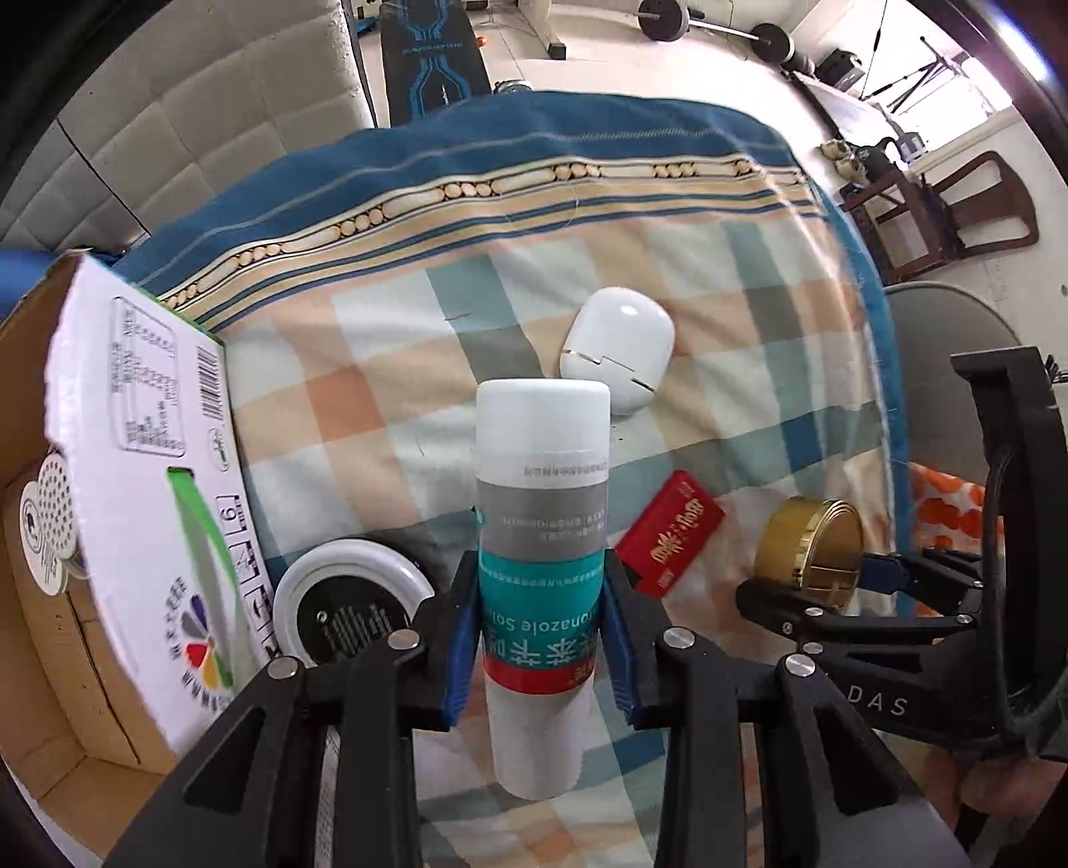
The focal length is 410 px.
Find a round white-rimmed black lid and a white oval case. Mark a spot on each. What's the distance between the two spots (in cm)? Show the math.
Round white-rimmed black lid: pixel (351, 601), depth: about 14.8 cm
White oval case: pixel (618, 348), depth: about 18.4 cm
Offset across the image: about 15.7 cm
Depth offset = 18.4 - 14.8 = 3.6 cm
Straight-line distance = sqrt(offset across the image^2 + depth offset^2) = sqrt(15.7^2 + 3.6^2) = 16.1 cm
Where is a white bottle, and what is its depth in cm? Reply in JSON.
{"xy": [543, 508], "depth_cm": 8.5}
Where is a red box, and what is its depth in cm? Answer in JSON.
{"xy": [671, 531], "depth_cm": 19.2}
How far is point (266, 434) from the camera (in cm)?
16.2
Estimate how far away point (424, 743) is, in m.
0.178
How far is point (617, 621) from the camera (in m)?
0.085
